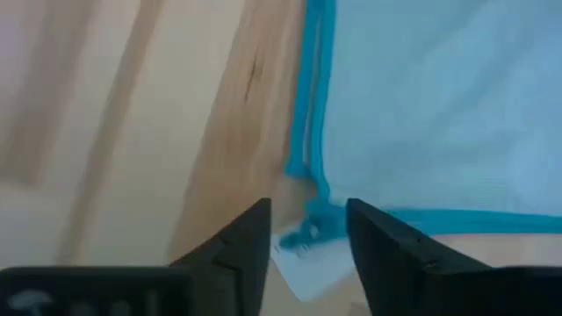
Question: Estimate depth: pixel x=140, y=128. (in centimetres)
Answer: Roughly 12.5cm.

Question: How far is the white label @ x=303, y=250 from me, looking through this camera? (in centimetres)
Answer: 13.3cm.

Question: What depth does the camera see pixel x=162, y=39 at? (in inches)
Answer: The camera is 5.0in from pixel x=162, y=39.

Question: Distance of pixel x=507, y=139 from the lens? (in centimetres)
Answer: That's 15.1cm.

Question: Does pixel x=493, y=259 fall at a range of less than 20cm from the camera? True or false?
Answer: True.

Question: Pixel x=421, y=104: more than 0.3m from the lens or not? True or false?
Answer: False.

